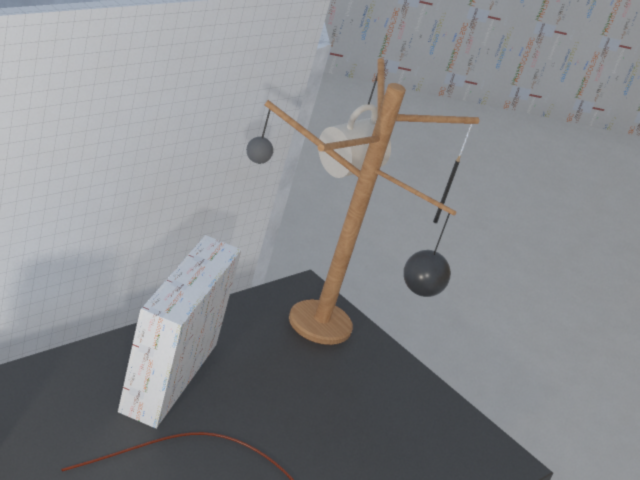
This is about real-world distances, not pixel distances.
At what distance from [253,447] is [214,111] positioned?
0.525 m

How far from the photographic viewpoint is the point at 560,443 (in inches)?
111.26

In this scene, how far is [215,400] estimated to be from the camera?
156.3cm

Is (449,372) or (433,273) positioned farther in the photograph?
(449,372)

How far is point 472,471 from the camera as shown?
1578 millimetres

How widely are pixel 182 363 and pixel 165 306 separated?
0.103 meters

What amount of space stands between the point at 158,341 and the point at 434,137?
2.850 m

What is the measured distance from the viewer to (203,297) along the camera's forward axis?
1.460m

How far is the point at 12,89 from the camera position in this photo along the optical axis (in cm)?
144.1

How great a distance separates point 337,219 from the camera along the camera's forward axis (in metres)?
3.470

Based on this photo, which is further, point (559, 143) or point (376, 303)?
point (559, 143)

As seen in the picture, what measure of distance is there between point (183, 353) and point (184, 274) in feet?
0.341

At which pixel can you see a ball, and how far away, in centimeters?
(427,273), 155.1 centimeters

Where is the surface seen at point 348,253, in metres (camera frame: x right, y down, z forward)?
(0.043, 0.020, 1.691)

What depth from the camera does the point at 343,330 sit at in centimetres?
175.6

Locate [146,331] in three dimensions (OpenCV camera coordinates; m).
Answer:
(-0.217, 0.114, 1.418)

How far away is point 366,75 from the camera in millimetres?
4419

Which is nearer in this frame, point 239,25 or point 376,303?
point 239,25
